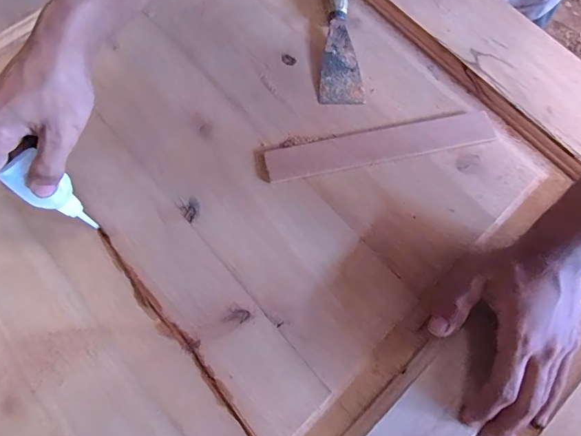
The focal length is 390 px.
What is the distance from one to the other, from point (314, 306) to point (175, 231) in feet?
0.469

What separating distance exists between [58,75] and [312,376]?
30.5 centimetres

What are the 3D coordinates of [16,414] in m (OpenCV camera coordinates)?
(-0.219, 0.156, 0.326)

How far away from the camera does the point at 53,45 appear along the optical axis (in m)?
0.264

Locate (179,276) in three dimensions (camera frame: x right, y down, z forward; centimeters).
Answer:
(-9.8, 5.0, 35.1)

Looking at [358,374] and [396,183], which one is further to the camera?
[396,183]

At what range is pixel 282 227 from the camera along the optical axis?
0.369m

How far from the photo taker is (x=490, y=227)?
37.8 centimetres

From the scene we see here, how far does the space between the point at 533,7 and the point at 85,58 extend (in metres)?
0.541

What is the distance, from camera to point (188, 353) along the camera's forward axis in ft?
1.114

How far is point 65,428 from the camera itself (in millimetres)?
328

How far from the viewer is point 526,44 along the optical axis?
0.415 meters

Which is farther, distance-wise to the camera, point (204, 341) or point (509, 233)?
point (509, 233)

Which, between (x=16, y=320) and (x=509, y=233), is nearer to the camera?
(x=16, y=320)

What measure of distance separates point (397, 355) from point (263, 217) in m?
0.166

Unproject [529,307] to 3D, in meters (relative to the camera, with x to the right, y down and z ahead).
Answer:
(0.184, 0.068, 0.313)

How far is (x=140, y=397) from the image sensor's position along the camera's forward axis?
0.338 m

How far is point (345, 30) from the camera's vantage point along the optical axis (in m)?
0.412

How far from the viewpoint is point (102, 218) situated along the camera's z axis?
36.0cm

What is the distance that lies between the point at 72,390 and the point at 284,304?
18.6cm

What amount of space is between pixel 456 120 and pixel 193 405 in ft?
1.188
